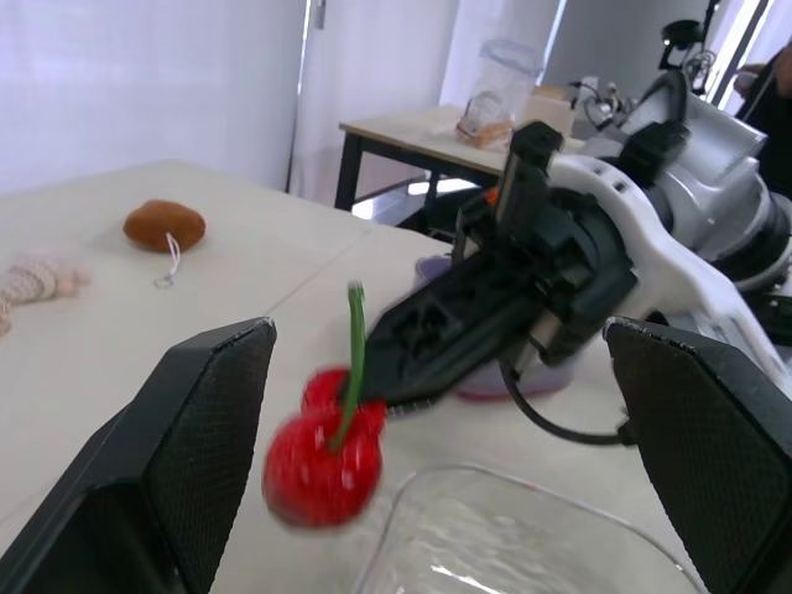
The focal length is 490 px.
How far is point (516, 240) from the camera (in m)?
0.157
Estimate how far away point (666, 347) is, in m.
0.081
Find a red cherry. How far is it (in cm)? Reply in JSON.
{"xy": [317, 488], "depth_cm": 11.3}
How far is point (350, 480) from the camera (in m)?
0.115
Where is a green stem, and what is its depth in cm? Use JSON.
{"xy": [353, 407], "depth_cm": 12.4}
